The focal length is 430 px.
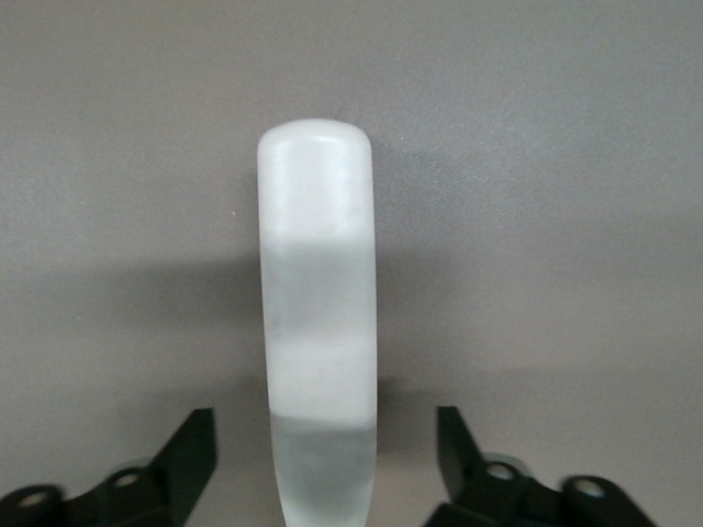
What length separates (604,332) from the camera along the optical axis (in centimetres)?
18.7

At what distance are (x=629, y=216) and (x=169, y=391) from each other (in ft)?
0.72

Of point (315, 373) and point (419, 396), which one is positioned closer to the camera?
point (315, 373)

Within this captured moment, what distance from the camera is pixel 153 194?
0.603 ft

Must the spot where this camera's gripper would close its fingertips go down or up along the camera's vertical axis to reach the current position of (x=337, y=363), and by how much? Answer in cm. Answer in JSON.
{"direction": "up", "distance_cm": 2.7}

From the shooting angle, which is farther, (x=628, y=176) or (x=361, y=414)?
(x=628, y=176)

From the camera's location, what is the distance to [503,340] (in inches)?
7.44

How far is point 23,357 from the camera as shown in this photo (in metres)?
0.20

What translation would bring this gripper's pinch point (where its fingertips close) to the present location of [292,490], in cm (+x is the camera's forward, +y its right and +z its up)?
(-1.4, -1.1, -2.0)

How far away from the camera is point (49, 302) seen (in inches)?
7.57

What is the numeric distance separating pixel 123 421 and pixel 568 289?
21.2 centimetres

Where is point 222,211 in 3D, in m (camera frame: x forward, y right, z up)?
(0.183, -0.057, 0.023)

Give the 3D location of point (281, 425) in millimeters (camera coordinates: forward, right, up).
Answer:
(148, -25, -56)

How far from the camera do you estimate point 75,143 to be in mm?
183

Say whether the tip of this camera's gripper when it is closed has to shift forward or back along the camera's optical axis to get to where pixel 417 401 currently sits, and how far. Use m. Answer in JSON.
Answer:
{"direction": "forward", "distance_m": 0.029}

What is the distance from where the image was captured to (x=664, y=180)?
0.18 m

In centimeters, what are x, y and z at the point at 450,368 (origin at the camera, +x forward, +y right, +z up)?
(19.1, 4.3, -4.6)

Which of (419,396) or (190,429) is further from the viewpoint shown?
(419,396)

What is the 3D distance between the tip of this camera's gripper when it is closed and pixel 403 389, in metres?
0.04

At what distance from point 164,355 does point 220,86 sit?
0.12 m

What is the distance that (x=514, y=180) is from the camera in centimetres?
18.1

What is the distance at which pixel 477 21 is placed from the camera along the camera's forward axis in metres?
0.17

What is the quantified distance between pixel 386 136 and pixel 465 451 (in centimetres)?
12.4

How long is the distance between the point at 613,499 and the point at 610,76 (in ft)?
0.53

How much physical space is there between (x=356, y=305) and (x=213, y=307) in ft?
0.26
